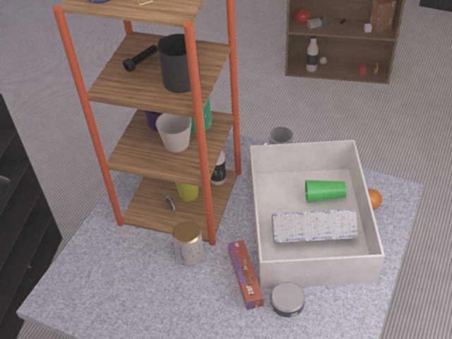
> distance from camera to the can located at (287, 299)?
About 1.44 m
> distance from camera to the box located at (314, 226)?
About 1.53 m
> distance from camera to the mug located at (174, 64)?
About 1.26 m
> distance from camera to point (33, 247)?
About 2.42 m
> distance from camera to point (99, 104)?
About 3.29 m
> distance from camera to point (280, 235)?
About 1.53 m
